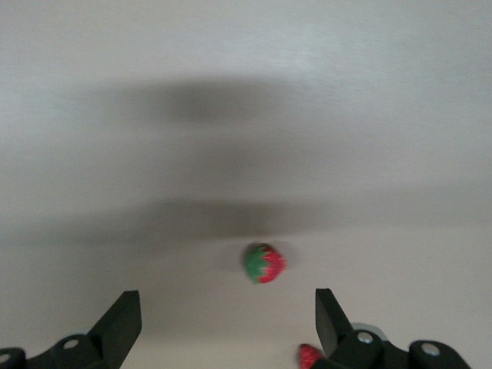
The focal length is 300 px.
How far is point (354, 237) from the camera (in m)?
0.263
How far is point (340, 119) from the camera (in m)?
0.230
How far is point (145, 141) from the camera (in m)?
0.240
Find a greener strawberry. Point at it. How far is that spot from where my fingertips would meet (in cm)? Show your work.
Where the fingertips would meet: pixel (228, 294), depth ≈ 16.4 cm
Greener strawberry: pixel (264, 263), depth ≈ 25.3 cm
Ahead = object depth - fingertip depth = 25.3 - 16.4 = 8.9 cm
Right of the fingertips ≈ 2.4 cm
Down from the fingertips ≈ 0.6 cm
Total distance = √(ahead² + right² + down²) = √(8.9² + 2.4² + 0.6²) = 9.2 cm
